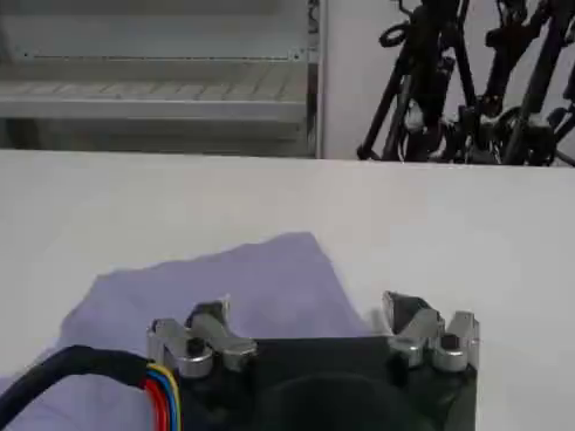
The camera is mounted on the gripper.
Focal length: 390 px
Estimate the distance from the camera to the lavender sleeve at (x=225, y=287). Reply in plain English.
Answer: Somewhere near 24.4 centimeters.
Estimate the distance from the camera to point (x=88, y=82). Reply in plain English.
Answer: Somewhere near 94.0 centimeters.
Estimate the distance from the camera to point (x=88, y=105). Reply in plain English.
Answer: Somewhere near 82.5 centimeters.
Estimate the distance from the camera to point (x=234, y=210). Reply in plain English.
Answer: Somewhere near 32.3 centimeters.
